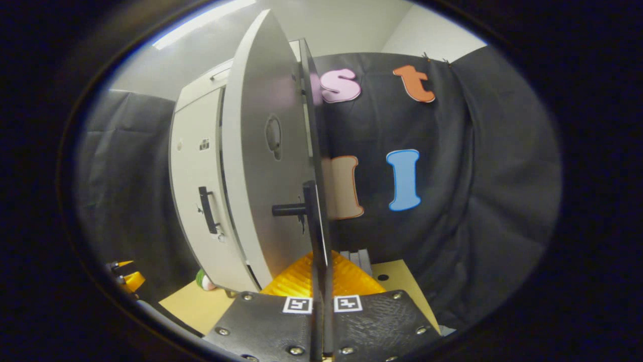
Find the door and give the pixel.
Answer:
[260, 166]

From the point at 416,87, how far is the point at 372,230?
583 mm

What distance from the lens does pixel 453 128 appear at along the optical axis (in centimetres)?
41.0

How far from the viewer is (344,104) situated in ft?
1.397

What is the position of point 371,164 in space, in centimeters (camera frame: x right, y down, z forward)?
(14.4, -5.5, 44.7)

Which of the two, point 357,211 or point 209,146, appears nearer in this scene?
point 209,146

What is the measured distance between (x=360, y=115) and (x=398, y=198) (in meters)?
0.307

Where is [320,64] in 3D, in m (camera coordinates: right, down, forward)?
(-0.004, -0.451, 0.412)

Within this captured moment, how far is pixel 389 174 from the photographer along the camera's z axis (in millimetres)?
449

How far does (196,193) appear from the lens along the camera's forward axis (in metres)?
0.138

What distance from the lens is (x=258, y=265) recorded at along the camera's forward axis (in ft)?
0.326

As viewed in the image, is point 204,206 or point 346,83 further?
point 346,83

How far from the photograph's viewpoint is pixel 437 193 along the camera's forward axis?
454 millimetres

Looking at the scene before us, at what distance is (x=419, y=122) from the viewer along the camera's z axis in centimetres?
41.8

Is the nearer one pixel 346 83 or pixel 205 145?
pixel 205 145

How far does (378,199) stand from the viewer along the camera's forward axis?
0.463m

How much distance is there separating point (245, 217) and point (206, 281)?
311 mm

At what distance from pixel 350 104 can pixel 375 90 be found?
0.104 m
